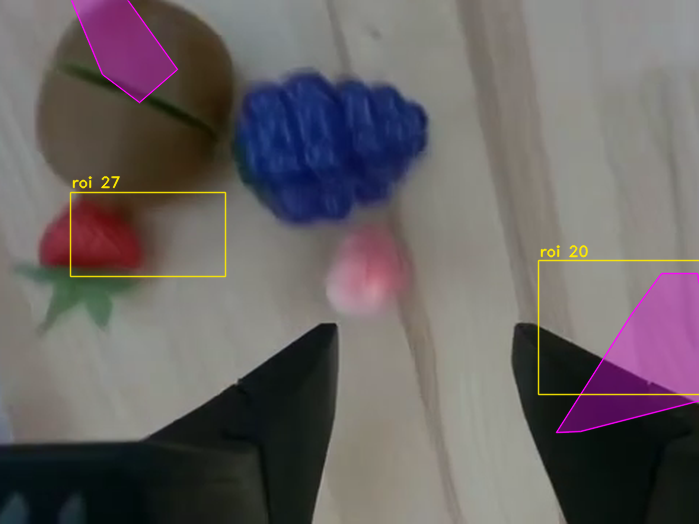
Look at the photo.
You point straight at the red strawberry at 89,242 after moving 11 cm to the left and 1 cm up.
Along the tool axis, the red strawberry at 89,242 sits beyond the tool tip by 5 cm.
